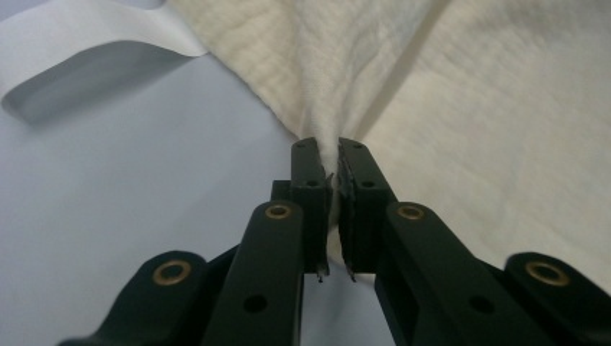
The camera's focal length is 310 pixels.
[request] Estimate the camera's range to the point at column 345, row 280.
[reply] 0.10 meters
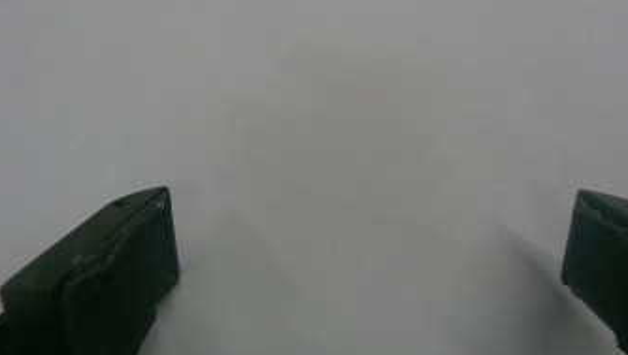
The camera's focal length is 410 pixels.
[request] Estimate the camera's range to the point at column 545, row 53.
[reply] 0.14 meters
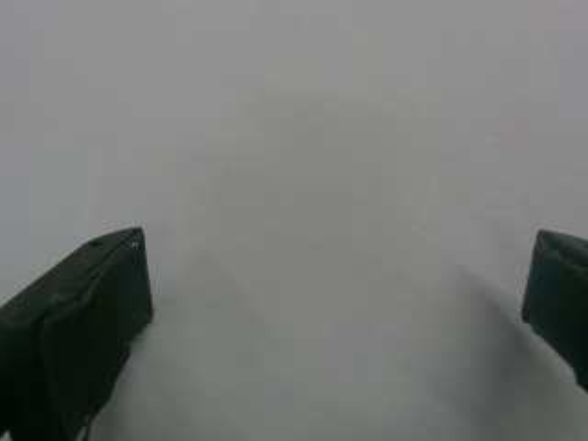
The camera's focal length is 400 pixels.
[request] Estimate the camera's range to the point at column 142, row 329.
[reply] 0.10 meters
